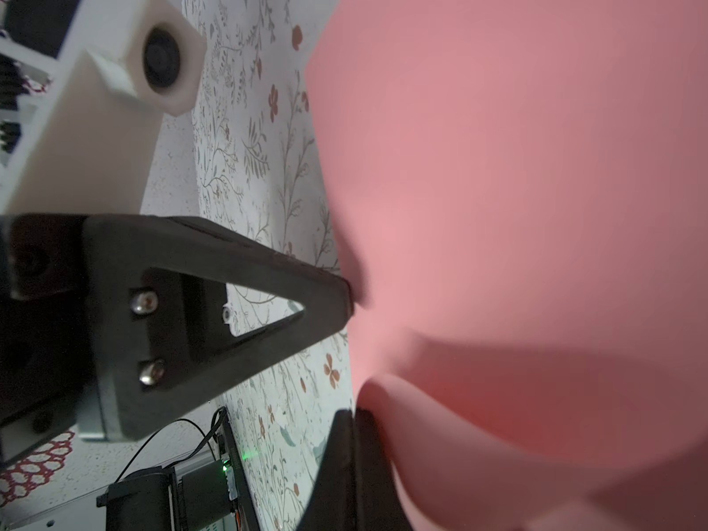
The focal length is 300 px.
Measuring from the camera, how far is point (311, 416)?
164mm

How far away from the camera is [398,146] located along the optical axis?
0.233 ft

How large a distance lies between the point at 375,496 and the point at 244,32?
24.2cm

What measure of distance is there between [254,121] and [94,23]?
0.11 metres

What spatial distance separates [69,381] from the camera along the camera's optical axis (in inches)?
3.55

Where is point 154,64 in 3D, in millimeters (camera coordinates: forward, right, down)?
(103, -71, -67)

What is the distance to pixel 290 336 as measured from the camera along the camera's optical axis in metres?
0.10

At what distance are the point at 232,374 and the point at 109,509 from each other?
0.37 metres

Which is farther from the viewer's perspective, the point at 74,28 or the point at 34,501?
the point at 34,501

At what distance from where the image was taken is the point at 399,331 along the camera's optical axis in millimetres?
89

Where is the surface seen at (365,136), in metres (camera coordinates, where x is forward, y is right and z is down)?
(0.083, 0.003, -0.034)

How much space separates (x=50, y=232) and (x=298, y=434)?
0.523 feet

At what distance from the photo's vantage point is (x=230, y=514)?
1.247ft

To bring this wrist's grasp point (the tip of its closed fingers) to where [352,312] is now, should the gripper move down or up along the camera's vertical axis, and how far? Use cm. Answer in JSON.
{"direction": "up", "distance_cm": 3.2}

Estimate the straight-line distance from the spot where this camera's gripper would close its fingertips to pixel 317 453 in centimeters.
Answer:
8.5

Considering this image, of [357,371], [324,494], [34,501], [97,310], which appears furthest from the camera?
[34,501]

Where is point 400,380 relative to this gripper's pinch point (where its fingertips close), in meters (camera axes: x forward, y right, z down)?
(-0.005, 0.014, -0.016)

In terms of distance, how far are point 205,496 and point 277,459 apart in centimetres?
21.2

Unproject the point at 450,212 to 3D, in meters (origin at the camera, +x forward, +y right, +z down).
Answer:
(0.062, 0.020, -0.011)

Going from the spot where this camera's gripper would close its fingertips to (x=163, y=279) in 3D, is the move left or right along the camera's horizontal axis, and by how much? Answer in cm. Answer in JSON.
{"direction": "left", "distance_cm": 6.1}

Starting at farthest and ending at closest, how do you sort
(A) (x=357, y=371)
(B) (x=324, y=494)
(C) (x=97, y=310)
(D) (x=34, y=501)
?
1. (D) (x=34, y=501)
2. (A) (x=357, y=371)
3. (C) (x=97, y=310)
4. (B) (x=324, y=494)

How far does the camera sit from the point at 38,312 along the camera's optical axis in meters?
0.08

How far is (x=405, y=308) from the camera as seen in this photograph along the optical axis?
0.08 m

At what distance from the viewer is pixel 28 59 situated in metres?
0.09

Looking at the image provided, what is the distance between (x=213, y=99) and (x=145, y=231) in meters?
0.28

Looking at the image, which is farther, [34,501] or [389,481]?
[34,501]
